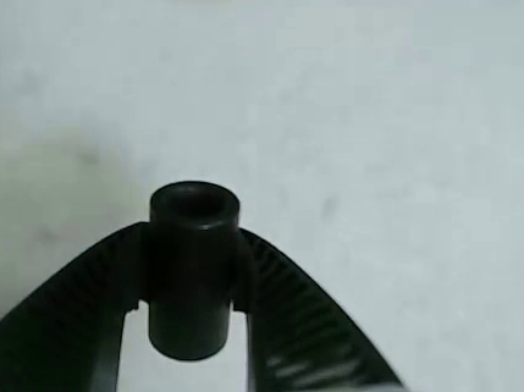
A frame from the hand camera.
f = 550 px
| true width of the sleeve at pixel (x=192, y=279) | 1.0in |
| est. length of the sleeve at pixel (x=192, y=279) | 1.7in |
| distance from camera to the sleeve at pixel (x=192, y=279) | 4.7in |
